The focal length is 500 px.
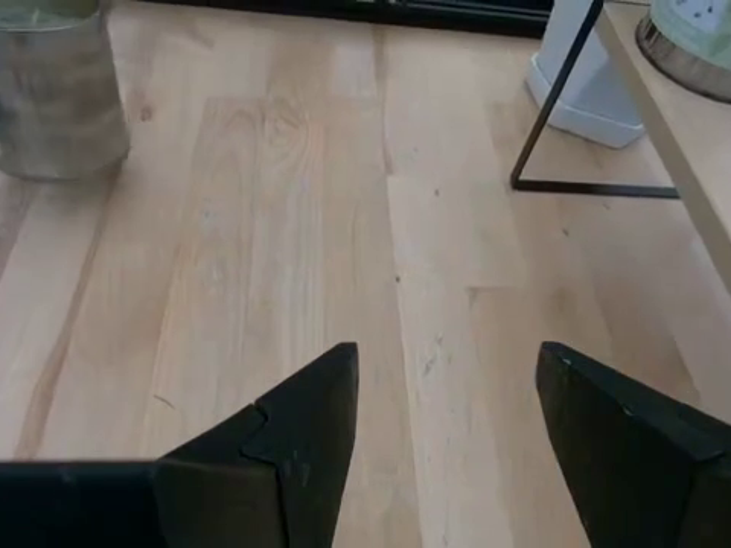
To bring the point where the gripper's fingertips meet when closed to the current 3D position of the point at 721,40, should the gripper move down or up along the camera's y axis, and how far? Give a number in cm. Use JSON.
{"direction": "up", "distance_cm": 12.3}

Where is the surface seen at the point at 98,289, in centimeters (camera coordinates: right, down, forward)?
(-15.9, 1.0, 30.5)

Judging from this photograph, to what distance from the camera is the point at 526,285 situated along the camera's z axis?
334 mm

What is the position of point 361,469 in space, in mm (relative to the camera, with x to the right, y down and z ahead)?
(-2, 103, 260)

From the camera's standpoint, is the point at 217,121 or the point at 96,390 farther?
the point at 217,121

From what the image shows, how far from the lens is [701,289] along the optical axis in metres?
0.35

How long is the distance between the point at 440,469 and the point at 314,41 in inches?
15.50

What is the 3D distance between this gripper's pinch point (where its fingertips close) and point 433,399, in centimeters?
18.5

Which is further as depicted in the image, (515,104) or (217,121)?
(515,104)

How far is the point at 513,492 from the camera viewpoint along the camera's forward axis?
25.9 centimetres

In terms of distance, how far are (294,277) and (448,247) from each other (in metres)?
0.11

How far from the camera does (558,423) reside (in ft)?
0.30

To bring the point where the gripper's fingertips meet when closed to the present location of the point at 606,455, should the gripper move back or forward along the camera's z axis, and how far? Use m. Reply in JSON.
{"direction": "back", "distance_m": 0.034}

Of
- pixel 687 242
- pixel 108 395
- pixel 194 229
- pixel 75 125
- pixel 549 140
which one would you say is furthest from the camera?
pixel 549 140

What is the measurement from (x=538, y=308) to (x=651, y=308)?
85mm

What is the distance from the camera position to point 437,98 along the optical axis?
440 mm

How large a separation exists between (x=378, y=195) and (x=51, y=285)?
216 millimetres

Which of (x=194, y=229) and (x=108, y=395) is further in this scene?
(x=194, y=229)

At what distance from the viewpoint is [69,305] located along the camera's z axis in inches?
11.71

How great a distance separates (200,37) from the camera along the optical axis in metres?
0.46

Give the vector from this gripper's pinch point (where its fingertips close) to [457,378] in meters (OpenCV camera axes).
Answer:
(0.038, 0.043, 0.184)

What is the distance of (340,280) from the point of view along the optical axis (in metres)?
0.32

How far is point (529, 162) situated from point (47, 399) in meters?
0.37

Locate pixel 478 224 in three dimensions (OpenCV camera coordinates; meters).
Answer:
(0.084, -0.037, 0.361)

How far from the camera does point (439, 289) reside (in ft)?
1.07

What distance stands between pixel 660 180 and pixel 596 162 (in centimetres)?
5.7

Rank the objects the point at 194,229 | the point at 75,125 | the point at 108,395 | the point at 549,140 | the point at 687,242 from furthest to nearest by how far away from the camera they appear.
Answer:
1. the point at 549,140
2. the point at 687,242
3. the point at 194,229
4. the point at 75,125
5. the point at 108,395
